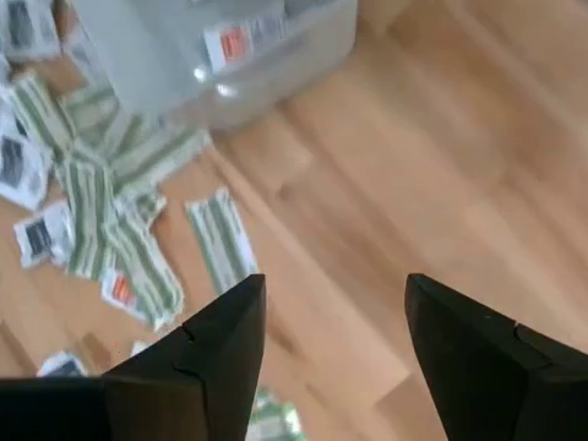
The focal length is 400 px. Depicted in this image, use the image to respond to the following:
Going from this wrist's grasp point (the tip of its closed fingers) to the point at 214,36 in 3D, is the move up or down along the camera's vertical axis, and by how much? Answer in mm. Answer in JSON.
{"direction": "up", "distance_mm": 109}

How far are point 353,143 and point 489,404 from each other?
0.205 meters

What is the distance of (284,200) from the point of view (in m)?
0.265

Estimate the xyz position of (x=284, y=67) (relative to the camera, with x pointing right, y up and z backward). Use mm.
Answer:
(-5, 84, -218)

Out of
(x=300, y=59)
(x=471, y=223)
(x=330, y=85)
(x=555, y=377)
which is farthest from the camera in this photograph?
(x=330, y=85)

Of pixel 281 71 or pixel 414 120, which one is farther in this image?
pixel 414 120

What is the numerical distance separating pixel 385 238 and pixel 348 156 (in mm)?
58

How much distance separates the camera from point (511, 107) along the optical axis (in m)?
0.233

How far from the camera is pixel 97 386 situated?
3.5 cm

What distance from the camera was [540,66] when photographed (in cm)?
22.9

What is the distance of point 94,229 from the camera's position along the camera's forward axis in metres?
0.292

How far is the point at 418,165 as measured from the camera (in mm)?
245

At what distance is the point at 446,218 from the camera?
0.241 m

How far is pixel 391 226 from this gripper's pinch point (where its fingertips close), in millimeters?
149

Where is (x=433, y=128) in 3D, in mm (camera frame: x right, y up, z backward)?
(86, 57, -244)

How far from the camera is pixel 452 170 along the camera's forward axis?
0.240 meters

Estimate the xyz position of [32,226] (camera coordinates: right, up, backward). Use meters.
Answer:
(-0.201, -0.004, -0.307)

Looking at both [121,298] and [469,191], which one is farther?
[121,298]

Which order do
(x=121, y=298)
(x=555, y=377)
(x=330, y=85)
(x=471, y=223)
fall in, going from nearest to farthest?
(x=555, y=377)
(x=471, y=223)
(x=330, y=85)
(x=121, y=298)

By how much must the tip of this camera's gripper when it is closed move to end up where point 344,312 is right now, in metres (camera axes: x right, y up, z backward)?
(0.020, -0.041, -0.146)

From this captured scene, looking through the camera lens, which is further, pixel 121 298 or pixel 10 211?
pixel 10 211

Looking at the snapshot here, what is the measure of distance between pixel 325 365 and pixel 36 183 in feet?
0.834

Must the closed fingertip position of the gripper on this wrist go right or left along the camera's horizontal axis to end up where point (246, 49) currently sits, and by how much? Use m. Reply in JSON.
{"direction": "left", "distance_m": 0.036}

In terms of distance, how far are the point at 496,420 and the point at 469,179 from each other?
19.7 cm

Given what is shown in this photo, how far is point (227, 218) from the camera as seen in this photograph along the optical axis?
27.3 cm

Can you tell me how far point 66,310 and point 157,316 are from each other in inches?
3.11

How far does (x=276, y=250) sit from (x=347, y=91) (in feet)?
0.374
